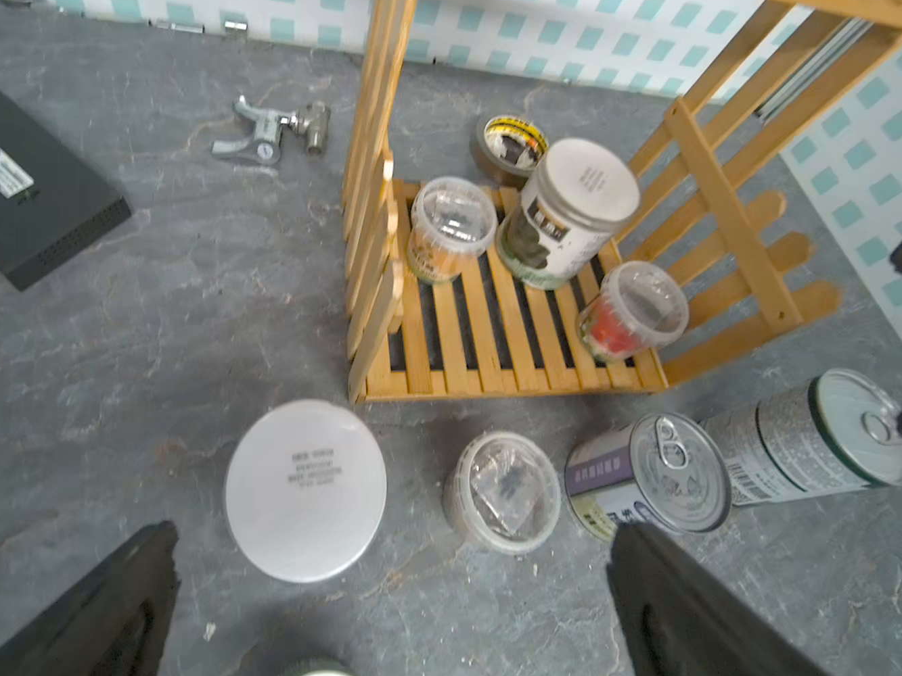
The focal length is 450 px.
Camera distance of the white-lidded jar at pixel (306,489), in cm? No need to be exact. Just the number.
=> 23
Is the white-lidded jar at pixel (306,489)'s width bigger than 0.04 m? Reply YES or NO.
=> YES
